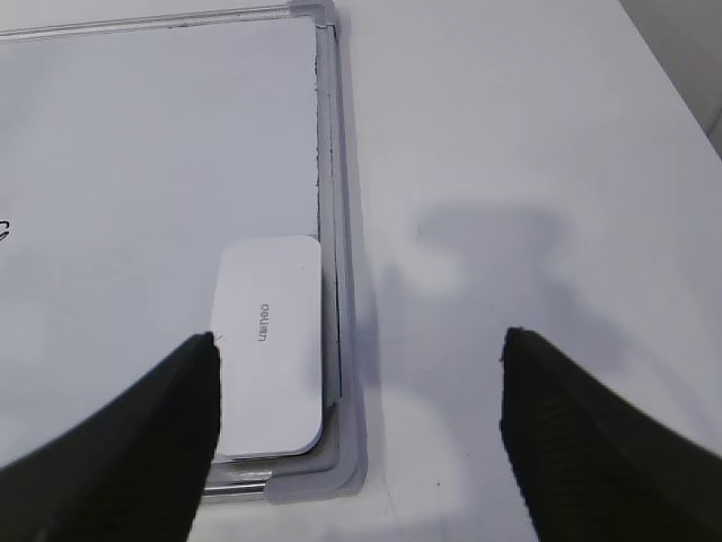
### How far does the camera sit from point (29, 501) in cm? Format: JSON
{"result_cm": 6.5}

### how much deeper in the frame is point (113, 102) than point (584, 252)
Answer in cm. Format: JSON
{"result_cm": 11.5}

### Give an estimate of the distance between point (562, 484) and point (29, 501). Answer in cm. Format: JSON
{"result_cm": 7.5}

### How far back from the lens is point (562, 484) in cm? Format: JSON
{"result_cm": 8.9}

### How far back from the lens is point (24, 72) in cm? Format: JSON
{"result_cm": 51.8}

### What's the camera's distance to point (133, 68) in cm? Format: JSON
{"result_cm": 51.3}

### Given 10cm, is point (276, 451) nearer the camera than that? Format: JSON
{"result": false}

